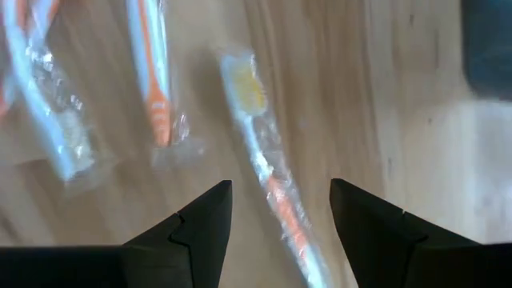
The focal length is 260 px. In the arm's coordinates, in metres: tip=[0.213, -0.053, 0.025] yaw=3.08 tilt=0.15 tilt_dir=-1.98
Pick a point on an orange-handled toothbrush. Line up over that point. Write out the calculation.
Orange-handled toothbrush: pixel (260, 152)
Going straight down, the gripper lands at: (276, 162)
Error right in the image ≈ -0.009 m
Error up in the image ≈ 0.006 m
Image right, in the arm's axes = (cos(yaw), sin(yaw)) = (cos(3.08), sin(3.08)) = (-0.998, 0.062)
Image up, in the arm's axes = (-sin(yaw), cos(yaw)) = (-0.062, -0.998)
Move = error right × image right + error up × image up = -0.009 × (-0.998, 0.062) + 0.006 × (-0.062, -0.998) = (0.009, -0.007) m
Goal = tip + move = (0.213, -0.053) + (0.009, -0.007) = (0.222, -0.060) m
Distance to move = √(0.009² + (-0.007)²) = 0.011 m
Lined up before moving (within 0.02 m)? 0.011 < 0.02, so yes
